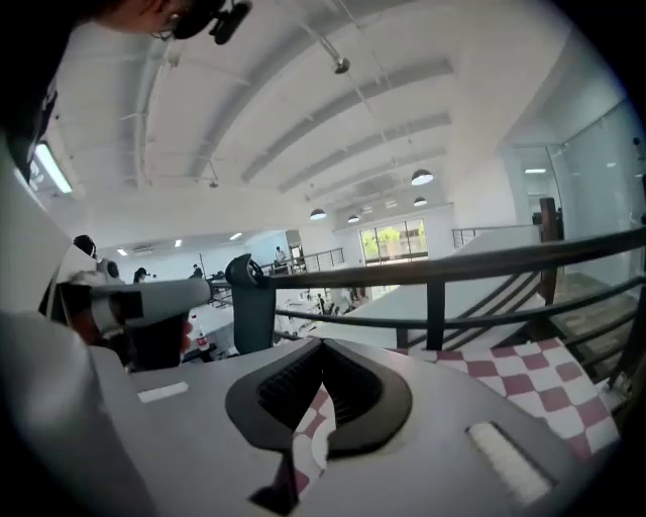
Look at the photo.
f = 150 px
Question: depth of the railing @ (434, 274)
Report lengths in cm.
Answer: Maybe 41.4 centimetres.

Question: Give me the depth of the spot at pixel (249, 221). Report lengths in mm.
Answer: The camera is 4251 millimetres from the spot at pixel (249, 221).

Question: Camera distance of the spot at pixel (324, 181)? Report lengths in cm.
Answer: Somewhere near 493.6 centimetres.

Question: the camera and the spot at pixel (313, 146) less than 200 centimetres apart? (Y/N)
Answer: N.

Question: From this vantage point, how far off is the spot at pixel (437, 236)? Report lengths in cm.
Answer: I'd estimate 474.7 centimetres.

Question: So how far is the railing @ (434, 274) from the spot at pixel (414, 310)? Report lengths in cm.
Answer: roughly 158.2 centimetres

